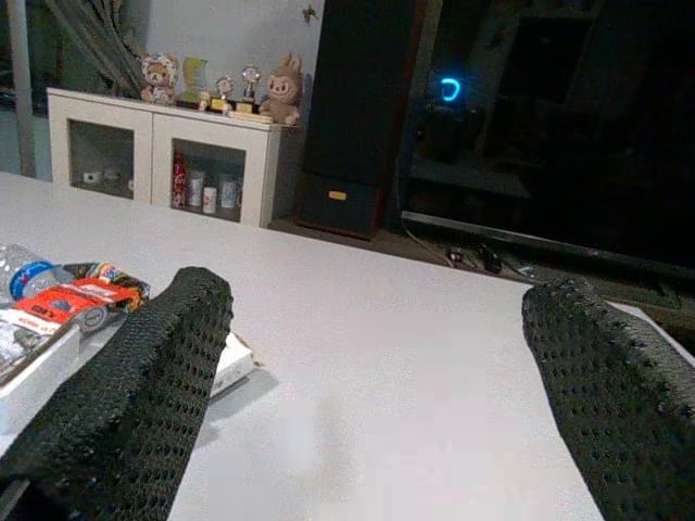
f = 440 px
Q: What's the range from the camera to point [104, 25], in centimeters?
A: 146.5
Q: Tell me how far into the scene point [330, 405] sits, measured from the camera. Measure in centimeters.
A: 36.5
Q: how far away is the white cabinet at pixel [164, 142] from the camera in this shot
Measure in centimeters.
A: 122.6
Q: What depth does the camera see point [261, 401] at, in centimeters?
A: 35.7
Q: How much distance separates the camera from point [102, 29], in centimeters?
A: 147.0
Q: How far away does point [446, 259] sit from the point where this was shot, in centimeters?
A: 115.9
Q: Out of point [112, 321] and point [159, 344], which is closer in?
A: point [159, 344]
